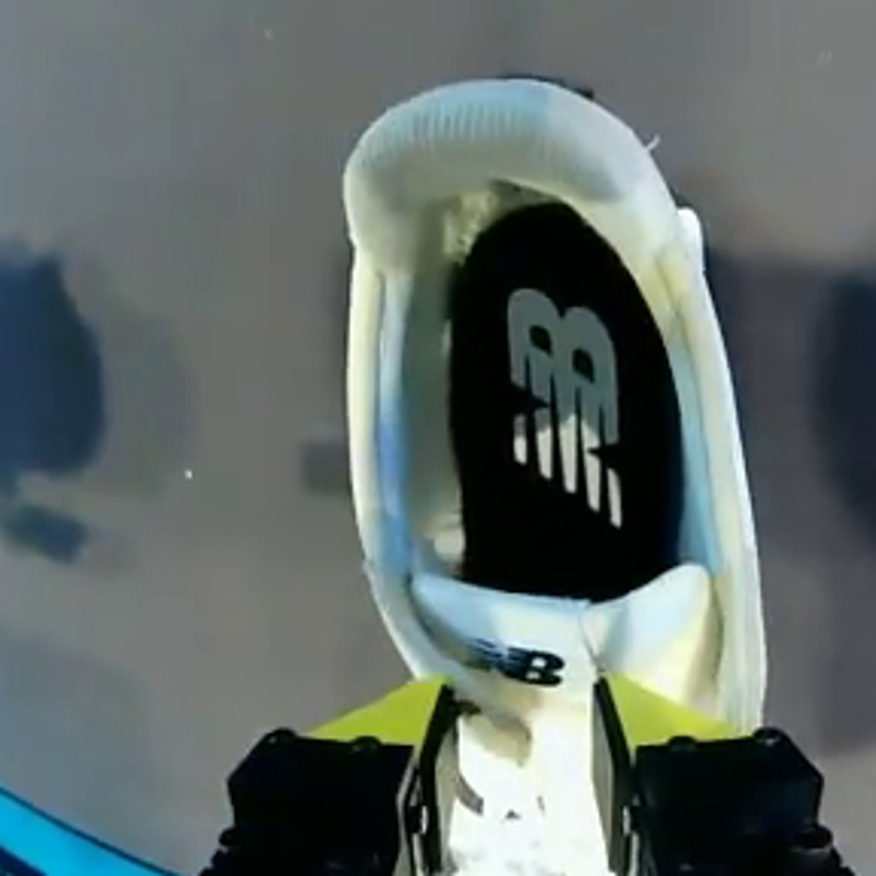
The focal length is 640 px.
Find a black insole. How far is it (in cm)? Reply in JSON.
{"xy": [555, 339], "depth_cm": 15.5}
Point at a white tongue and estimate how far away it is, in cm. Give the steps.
Location: (542, 643)
Opposite edges: (448, 635), (710, 635)
Size in the image = 710 − 448 = 262 px
Real size ≈ 4.8 cm
Depth = focal length × real size ÷ size in the image = 640 × 4.8 ÷ 262 = 11.7 cm
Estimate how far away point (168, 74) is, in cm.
19.1
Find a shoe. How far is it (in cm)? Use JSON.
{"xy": [549, 479], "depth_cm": 16.4}
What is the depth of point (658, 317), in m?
0.106
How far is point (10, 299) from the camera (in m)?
0.210
